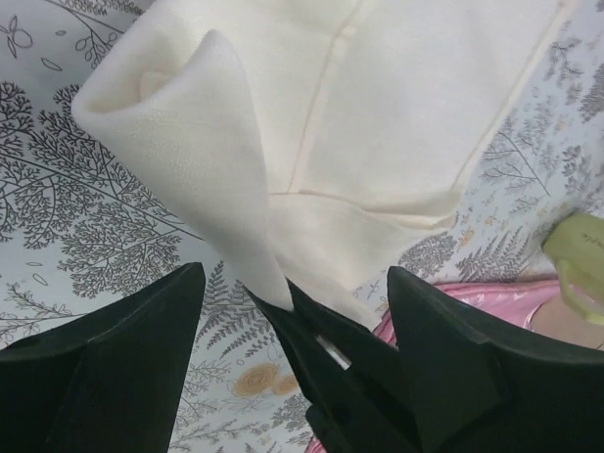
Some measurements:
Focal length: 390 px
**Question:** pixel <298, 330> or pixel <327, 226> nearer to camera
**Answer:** Pixel <298, 330>

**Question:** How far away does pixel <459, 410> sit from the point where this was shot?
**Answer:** Approximately 83 millimetres

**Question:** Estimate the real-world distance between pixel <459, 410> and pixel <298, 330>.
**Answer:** Approximately 101 millimetres

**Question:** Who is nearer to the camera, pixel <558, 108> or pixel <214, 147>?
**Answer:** Pixel <214, 147>

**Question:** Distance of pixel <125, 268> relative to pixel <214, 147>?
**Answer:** Approximately 102 millimetres

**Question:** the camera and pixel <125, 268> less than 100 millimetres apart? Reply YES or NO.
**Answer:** NO

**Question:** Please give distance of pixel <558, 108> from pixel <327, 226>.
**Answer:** Approximately 224 millimetres

